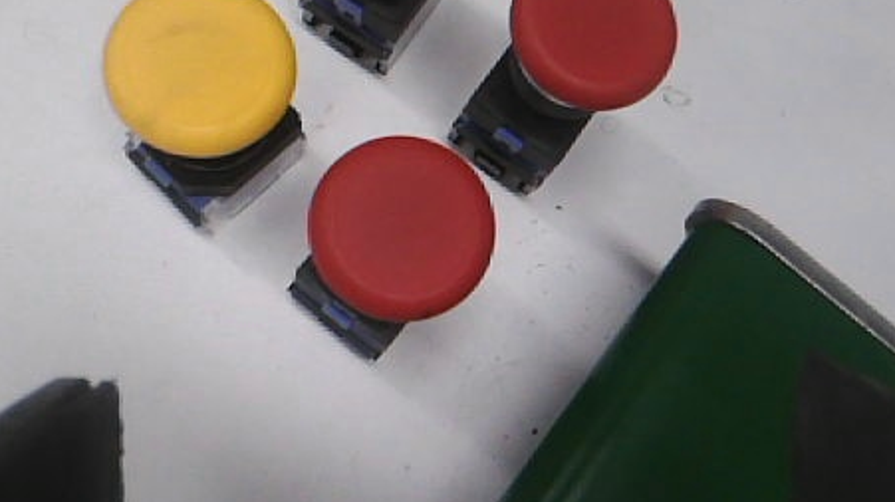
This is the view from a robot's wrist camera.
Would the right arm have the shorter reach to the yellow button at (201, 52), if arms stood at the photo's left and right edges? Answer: no
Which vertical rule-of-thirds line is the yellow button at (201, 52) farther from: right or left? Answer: right
